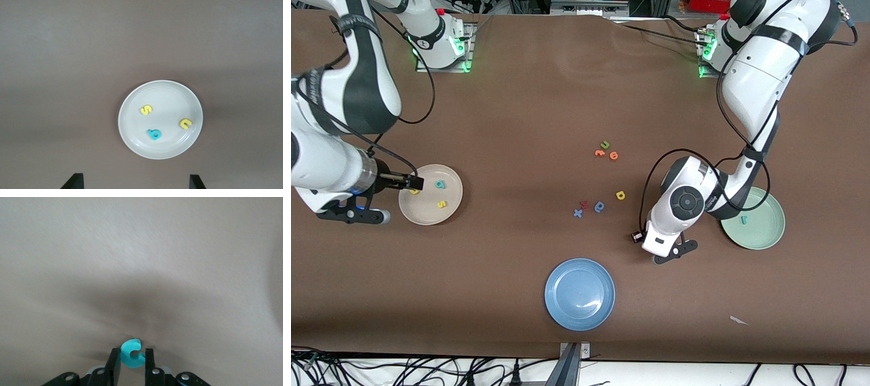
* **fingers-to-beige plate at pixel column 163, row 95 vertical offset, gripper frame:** 6.9 cm up
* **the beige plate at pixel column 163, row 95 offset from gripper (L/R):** 4.3 cm right
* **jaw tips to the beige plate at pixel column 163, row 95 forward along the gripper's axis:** 26.4 cm
